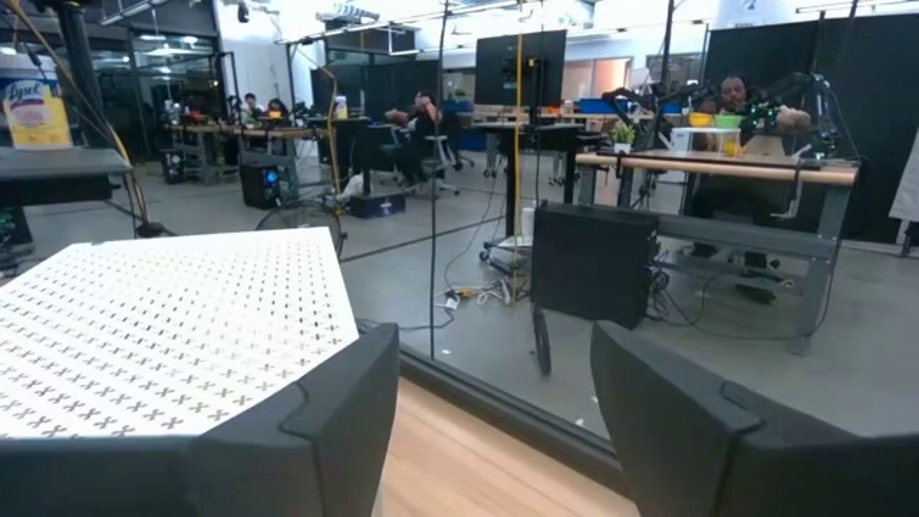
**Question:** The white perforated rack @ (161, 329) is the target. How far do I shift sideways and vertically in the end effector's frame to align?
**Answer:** The sideways and vertical offset from the gripper's axis to the white perforated rack @ (161, 329) is 16.9 centimeters to the left and 6.6 centimeters down.

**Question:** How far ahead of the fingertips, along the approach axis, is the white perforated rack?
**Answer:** To be level with the white perforated rack, the gripper must still advance 12.4 centimeters.

